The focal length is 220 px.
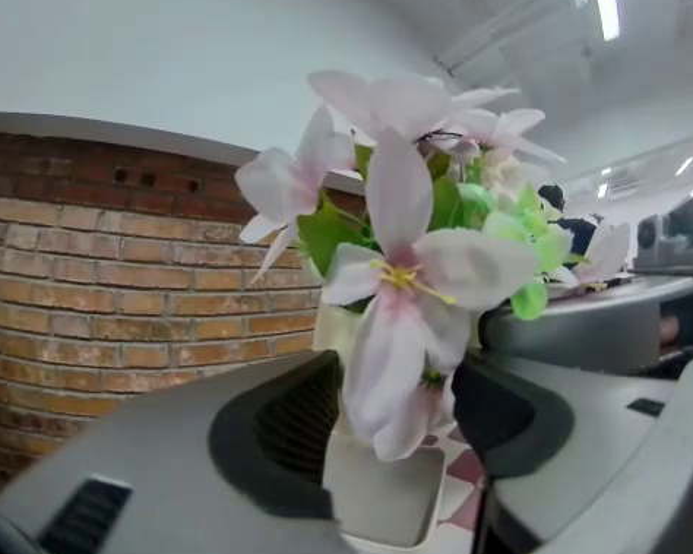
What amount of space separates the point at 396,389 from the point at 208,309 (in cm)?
52.8

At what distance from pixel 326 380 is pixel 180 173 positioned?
610 mm

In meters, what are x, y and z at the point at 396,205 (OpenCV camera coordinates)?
(0.018, -0.026, 0.077)

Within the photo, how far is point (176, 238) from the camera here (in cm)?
45.1

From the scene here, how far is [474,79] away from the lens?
142.3cm

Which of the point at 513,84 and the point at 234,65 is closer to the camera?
the point at 234,65

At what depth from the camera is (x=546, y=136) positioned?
167.1 cm

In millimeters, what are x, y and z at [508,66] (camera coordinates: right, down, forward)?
(1481, -1974, 1165)

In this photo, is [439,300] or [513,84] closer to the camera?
[439,300]

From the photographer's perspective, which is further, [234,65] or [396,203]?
[234,65]

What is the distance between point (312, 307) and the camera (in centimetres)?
62.6

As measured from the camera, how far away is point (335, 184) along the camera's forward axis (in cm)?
62.0

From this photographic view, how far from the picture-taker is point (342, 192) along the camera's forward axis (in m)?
0.700

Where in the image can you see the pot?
(377, 488)

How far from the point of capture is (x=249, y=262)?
543mm

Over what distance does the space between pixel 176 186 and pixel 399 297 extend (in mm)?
604

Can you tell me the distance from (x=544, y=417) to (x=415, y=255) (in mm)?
66

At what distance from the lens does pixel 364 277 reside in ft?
0.283
